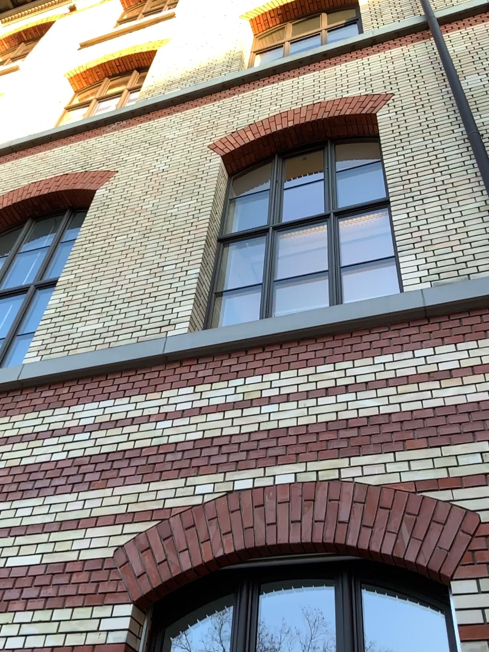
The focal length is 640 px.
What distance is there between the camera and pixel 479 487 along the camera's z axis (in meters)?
3.36

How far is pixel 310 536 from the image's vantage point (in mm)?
3536

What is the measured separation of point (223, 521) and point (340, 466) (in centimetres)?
76

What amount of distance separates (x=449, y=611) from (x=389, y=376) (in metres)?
1.46

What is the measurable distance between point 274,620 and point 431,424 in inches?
76.8

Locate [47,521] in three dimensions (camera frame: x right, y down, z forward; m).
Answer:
(-1.27, 1.27, 4.16)

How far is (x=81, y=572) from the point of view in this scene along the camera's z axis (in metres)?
3.79

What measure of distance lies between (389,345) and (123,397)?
1.99 metres

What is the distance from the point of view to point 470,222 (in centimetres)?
496

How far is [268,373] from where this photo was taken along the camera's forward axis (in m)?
4.49

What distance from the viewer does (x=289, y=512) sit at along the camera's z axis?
365 centimetres

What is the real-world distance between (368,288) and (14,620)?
3225mm

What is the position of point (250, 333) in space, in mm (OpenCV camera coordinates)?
(43, 58, 4750)

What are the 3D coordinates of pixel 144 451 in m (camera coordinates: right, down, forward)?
(-0.68, 0.85, 4.34)

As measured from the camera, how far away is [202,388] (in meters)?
4.59

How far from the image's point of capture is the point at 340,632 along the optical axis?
10.8ft

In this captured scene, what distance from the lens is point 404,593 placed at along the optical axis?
3.36 metres
